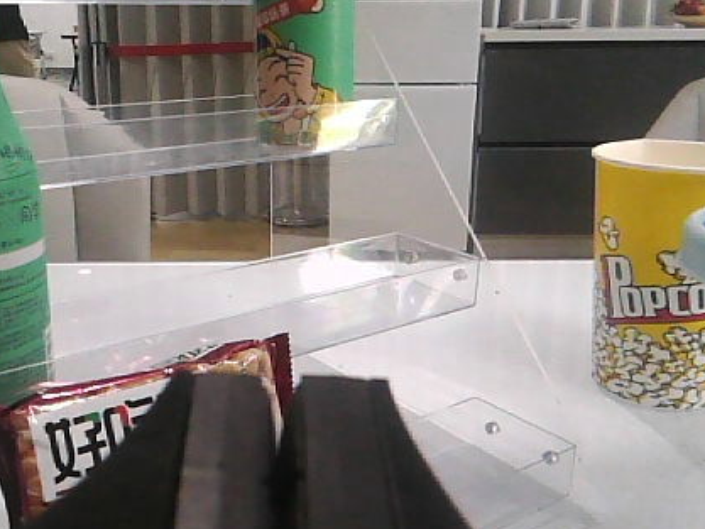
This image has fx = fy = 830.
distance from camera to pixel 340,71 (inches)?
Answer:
20.5 inches.
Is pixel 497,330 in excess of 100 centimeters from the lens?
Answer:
No.
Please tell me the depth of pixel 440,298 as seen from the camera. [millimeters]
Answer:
518 millimeters.
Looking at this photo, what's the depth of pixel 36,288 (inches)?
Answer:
14.1 inches.
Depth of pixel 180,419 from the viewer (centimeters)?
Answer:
9.8 centimeters.
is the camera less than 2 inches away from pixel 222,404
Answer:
No.
